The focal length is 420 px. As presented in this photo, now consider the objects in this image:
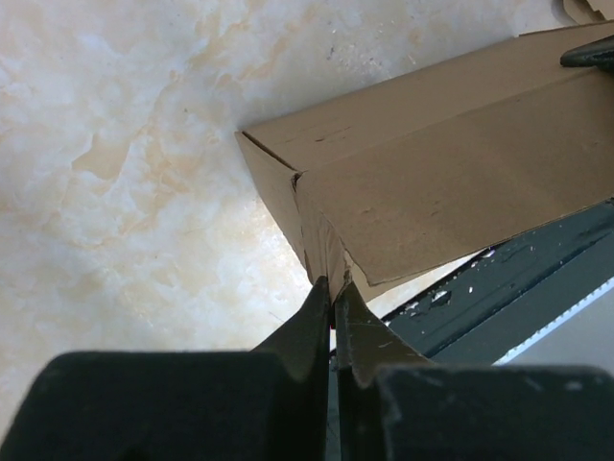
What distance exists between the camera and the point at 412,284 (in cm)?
39.2

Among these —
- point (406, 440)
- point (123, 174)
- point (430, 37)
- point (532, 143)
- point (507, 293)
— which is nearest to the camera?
point (406, 440)

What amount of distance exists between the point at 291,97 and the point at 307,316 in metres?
0.26

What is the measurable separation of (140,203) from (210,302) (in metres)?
0.10

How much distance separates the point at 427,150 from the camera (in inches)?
6.17

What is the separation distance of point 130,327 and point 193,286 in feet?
0.19

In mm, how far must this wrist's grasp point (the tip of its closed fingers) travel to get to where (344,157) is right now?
49

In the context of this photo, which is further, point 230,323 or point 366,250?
point 230,323

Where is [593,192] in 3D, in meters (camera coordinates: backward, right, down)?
(-0.138, 0.100, -0.013)

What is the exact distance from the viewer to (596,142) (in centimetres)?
14.9

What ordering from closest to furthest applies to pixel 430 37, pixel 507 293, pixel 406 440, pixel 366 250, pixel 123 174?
1. pixel 406 440
2. pixel 366 250
3. pixel 123 174
4. pixel 430 37
5. pixel 507 293

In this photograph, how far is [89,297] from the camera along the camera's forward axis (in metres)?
0.33

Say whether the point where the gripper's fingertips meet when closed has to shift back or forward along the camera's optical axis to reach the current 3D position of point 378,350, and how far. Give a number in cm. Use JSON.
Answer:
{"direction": "back", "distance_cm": 6.8}

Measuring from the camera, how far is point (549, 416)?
30 mm

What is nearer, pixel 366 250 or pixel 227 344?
pixel 366 250

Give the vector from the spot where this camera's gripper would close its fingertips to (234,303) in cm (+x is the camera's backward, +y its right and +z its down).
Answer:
(-21.0, -7.2, 4.2)

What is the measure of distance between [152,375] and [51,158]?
324mm

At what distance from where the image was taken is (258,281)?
359mm

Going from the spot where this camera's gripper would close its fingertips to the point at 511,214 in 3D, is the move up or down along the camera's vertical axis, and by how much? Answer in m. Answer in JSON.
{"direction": "up", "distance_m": 0.025}

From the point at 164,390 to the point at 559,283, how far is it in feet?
1.59

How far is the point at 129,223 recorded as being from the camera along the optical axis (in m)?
0.33

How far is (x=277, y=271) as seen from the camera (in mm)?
360

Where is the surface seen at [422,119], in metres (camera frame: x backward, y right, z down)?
(-0.174, 0.049, -0.047)

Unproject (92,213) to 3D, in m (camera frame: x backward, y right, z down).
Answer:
(-0.318, -0.159, -0.013)

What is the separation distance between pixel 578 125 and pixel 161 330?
32.5 cm

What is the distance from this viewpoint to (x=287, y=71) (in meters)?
0.32

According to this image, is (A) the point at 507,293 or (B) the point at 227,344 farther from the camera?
(A) the point at 507,293
